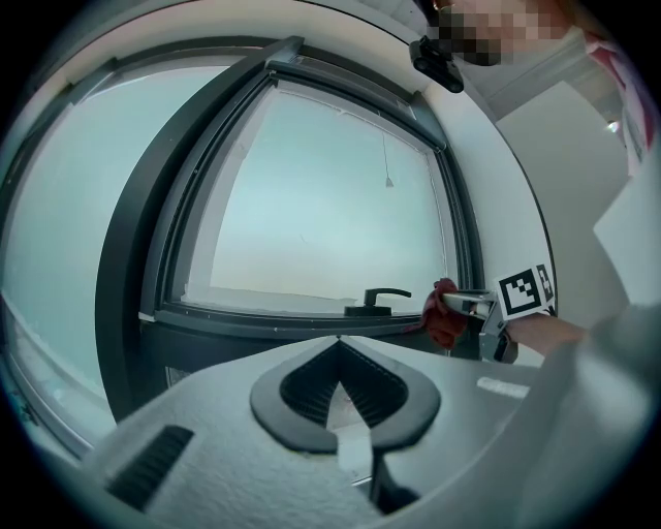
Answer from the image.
**Question:** Checking: how far is the spot at (413, 147) from my camera right now?
**Answer:** It's about 59.9 centimeters away.

**Question:** how far the spot at (352, 236) from the dark red cloth at pixel (443, 312)
**Answer:** Straight line: 26.6 centimeters.

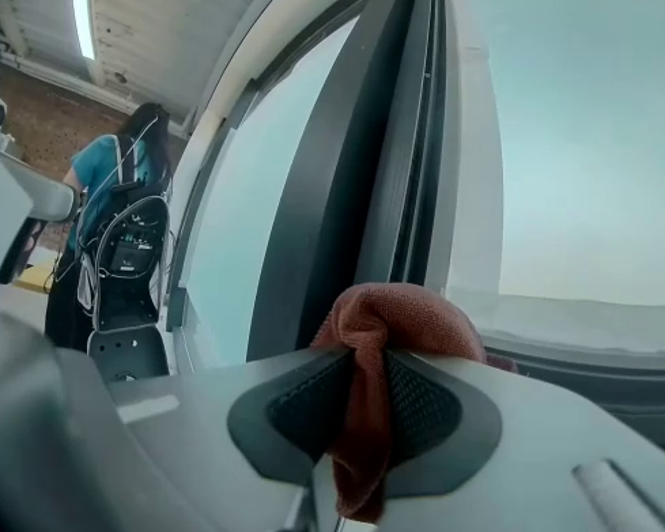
**Question:** Checking: how far is the cloth at pixel (393, 312) from my camera right now?
**Answer:** It's about 9.4 centimeters away.

**Question:** how far the spot at (524, 91) from the cloth at pixel (393, 312)
**Answer:** Straight line: 27.7 centimeters.

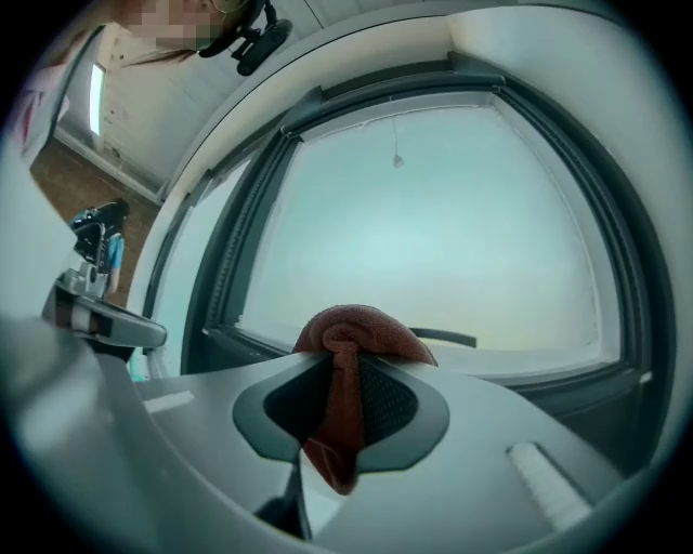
**Question:** Checking: how far is the cloth at pixel (353, 337) from my camera right now?
**Answer:** It's about 9.5 centimeters away.

**Question:** how far the cloth at pixel (353, 337) from the spot at (397, 169)
**Answer:** Straight line: 38.7 centimeters.

